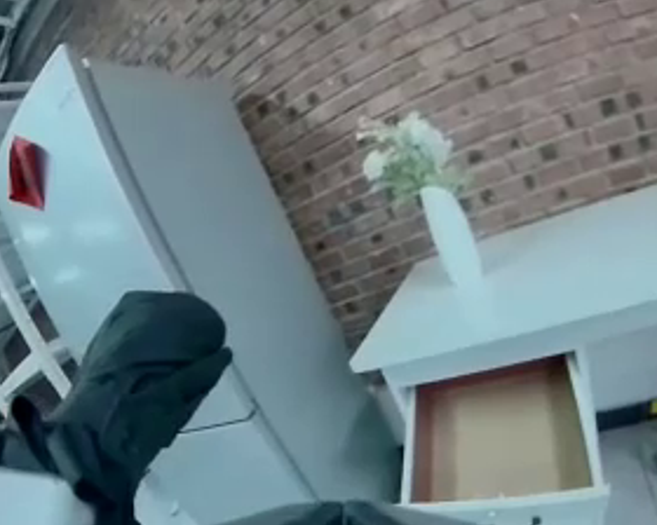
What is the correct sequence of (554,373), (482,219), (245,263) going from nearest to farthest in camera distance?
(554,373) → (245,263) → (482,219)

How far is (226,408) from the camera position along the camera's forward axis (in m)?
0.681

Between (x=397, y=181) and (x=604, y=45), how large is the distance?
27.88 inches

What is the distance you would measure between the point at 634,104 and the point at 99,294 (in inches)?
54.73

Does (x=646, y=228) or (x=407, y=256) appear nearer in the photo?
(x=646, y=228)

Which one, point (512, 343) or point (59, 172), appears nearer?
point (512, 343)

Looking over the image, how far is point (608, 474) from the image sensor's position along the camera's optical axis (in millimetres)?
747

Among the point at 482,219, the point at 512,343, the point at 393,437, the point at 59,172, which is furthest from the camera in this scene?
the point at 393,437

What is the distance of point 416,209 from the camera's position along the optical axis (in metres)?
1.040

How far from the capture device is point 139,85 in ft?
2.470

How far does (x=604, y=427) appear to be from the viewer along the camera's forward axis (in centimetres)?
89.8

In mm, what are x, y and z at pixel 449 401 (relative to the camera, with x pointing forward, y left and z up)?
(662, -248, -282)

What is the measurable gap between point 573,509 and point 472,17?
110.2 centimetres

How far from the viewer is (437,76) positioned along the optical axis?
918 mm

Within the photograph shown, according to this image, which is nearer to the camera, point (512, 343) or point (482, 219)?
point (512, 343)

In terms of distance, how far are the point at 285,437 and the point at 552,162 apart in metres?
0.986

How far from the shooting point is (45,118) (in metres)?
0.632

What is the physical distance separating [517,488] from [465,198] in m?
0.762

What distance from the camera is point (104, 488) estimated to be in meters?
0.113

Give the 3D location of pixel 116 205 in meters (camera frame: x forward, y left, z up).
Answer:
(0.626, 0.398, 0.118)

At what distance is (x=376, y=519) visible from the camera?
80mm

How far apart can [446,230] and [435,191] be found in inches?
3.09

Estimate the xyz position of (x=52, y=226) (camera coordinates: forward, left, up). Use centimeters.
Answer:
(71.5, 63.0, 10.3)
